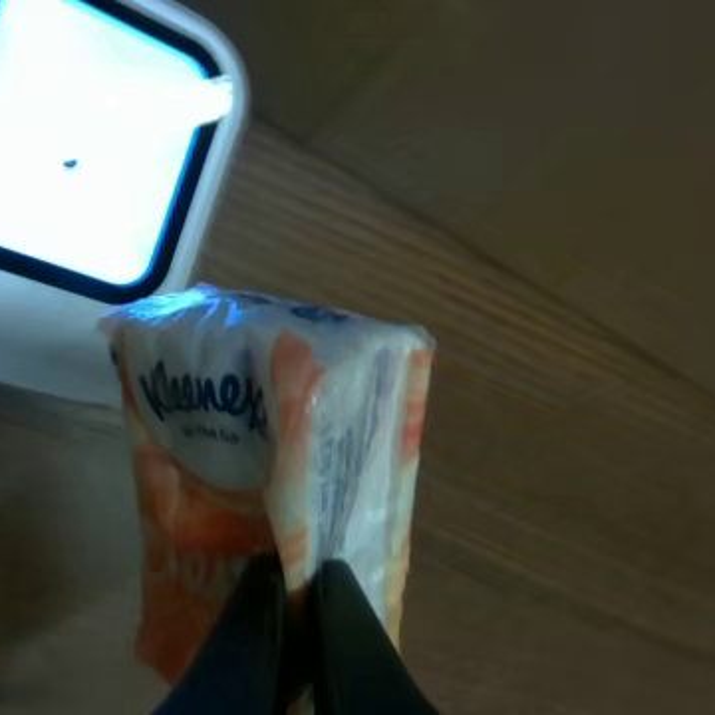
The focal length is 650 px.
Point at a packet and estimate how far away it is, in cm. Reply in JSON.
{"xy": [275, 386], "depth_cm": 8.7}
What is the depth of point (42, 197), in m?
0.174
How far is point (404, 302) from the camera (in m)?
0.317
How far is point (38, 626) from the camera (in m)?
0.219
